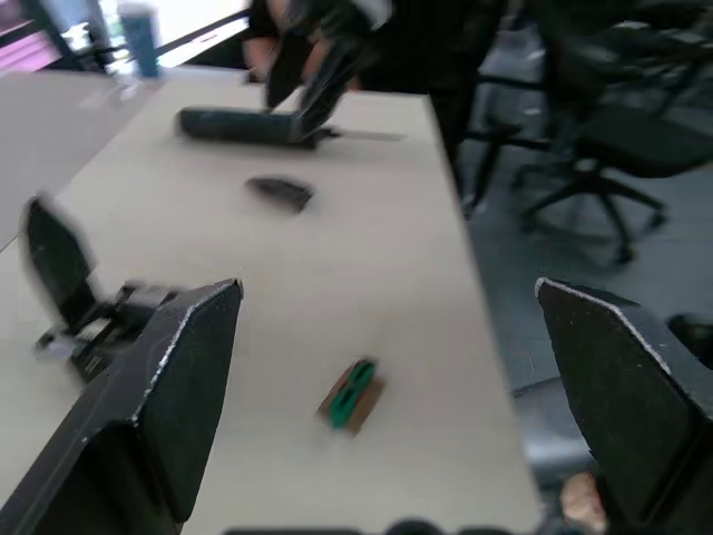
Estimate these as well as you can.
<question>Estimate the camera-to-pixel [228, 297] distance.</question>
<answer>0.094 m</answer>
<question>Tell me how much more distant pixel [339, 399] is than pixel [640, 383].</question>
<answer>0.191 m</answer>
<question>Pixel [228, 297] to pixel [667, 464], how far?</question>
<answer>0.082 m</answer>
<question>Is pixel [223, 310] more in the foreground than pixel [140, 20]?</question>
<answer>yep</answer>
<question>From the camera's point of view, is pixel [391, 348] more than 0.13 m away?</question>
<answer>yep</answer>
